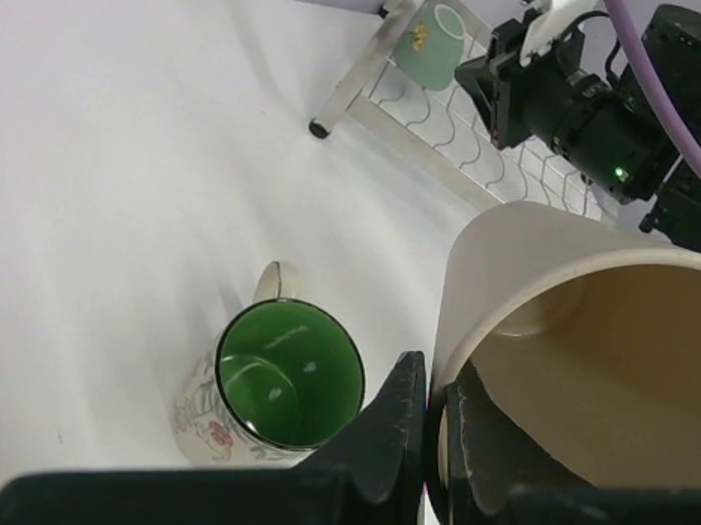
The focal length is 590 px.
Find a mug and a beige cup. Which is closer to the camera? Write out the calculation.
Mug: at (430, 50), depth ≈ 64.5 cm
Beige cup: at (643, 357), depth ≈ 18.4 cm
Depths: 18.4 < 64.5
Closer: beige cup
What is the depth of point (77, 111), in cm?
47.5
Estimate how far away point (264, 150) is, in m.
0.57
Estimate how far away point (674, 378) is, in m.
0.17
